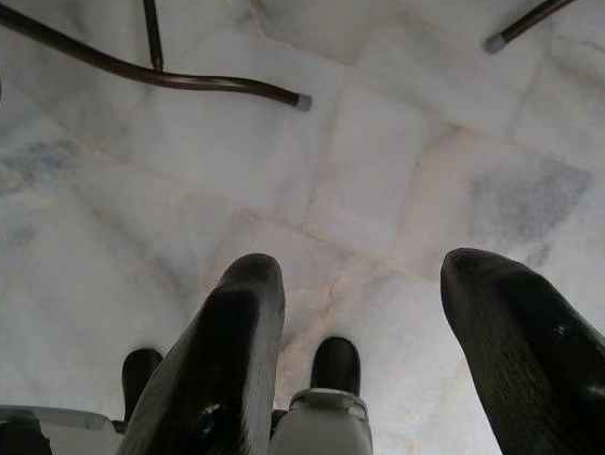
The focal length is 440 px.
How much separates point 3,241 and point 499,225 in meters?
0.795

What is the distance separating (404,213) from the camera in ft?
2.193

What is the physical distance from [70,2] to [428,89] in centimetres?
68.7

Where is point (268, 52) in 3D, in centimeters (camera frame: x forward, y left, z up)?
(74.6, 5.6, 29.4)

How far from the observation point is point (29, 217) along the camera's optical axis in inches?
29.05

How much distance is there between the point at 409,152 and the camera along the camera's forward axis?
0.685m

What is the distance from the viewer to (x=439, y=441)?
0.608m

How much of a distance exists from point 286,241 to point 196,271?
14.8cm

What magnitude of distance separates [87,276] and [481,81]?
2.306 feet

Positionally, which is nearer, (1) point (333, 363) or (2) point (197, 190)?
(1) point (333, 363)

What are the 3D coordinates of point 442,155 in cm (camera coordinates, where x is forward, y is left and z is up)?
(67.9, -21.9, 11.2)

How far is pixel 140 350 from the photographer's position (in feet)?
2.202

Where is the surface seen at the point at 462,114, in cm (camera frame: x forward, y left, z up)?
(68.8, -25.4, 17.9)

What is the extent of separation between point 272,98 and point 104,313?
1.391 ft

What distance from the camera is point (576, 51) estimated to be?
68.9 centimetres

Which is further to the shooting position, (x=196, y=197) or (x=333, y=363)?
(x=196, y=197)

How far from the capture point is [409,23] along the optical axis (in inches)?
28.64

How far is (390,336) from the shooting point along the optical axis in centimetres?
63.8

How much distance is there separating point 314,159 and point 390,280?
22.3 cm

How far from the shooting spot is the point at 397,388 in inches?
24.60
